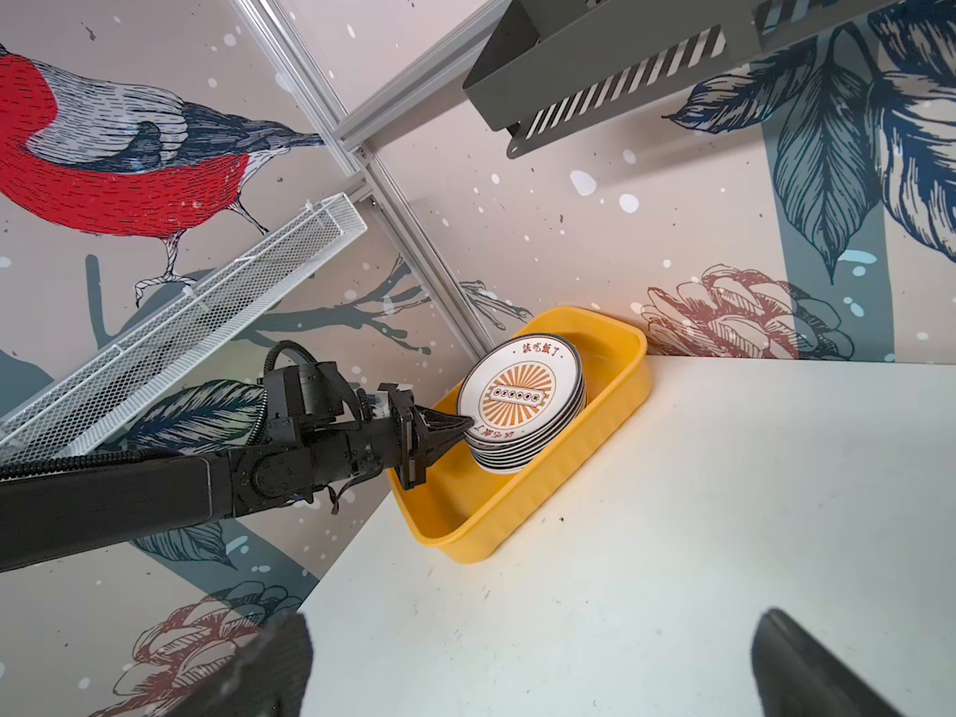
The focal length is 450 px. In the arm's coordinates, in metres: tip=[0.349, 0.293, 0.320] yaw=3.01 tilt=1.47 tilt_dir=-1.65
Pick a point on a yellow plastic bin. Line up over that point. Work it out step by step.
Yellow plastic bin: pixel (465, 533)
Where the gripper would land: below the image
Offset right in the image ≈ -0.193 m
Offset up in the image ≈ 0.262 m
Image right, in the arm's axes = (cos(yaw), sin(yaw)) = (cos(3.01), sin(3.01)) = (-0.991, 0.131)
Image up, in the arm's axes = (-sin(yaw), cos(yaw)) = (-0.131, -0.991)
Move = offset right · image right + offset up · image up = -0.193 · (-0.991, 0.131) + 0.262 · (-0.131, -0.991) = (0.157, -0.285) m
Target = tip + move = (0.349, 0.293) + (0.157, -0.285) = (0.506, 0.008) m
Length of the move = √(0.157² + (-0.285)²) = 0.325 m
Already lined up (within 0.02 m)? 0.325 ≥ 0.02, so no
